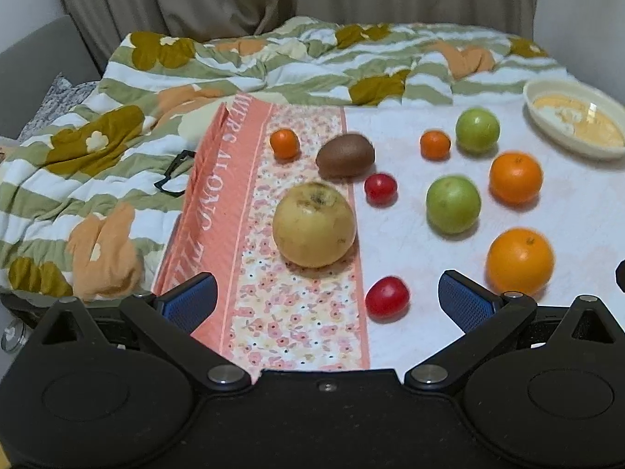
(1) What does the brown kiwi at (347,155) measure across?
Solution: 6.3 centimetres.
(2) distance camera the dish at (583,119)
Solution: 42.0 centimetres.
